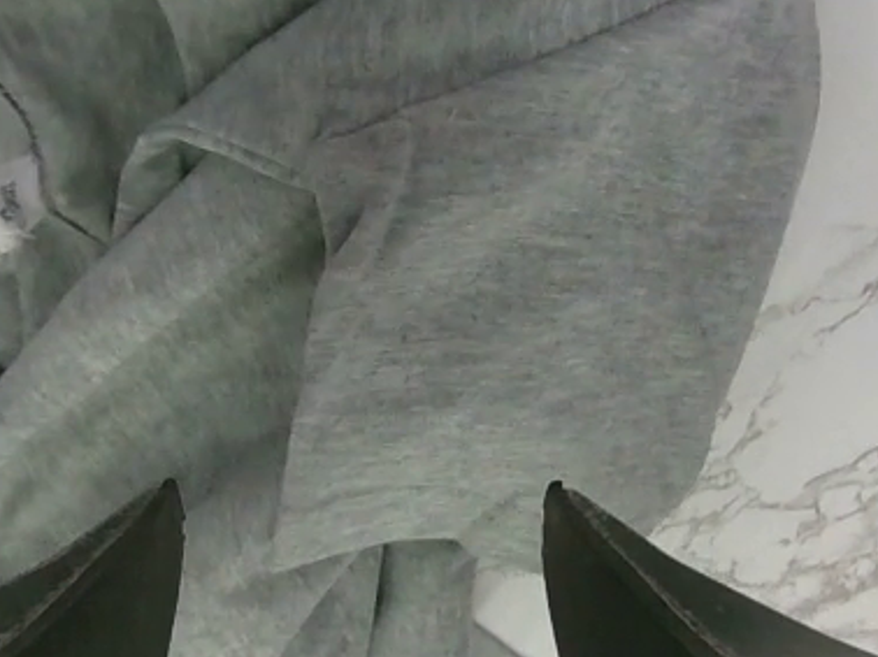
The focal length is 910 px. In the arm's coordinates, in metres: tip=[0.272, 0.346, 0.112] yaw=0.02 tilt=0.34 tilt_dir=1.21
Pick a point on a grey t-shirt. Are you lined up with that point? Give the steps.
Grey t-shirt: pixel (412, 124)
Where the gripper would land: (339, 413)
Gap right in the image ≈ 0.015 m
Gap up in the image ≈ 0.052 m
Image right, in the arm's axes = (cos(yaw), sin(yaw)) = (cos(0.02), sin(0.02)) = (1.000, 0.020)
Image up, in the arm's axes = (-sin(yaw), cos(yaw)) = (-0.020, 1.000)
Move = gap right × image right + gap up × image up = 0.015 × (1.000, 0.020) + 0.052 × (-0.020, 1.000) = (0.014, 0.052) m
Target = tip + move = (0.272, 0.346) + (0.014, 0.052) = (0.286, 0.398) m
Length of the move = √(0.014² + 0.052²) = 0.054 m
Lined up (within 0.02 m)? 0.054 ≥ 0.02, so no
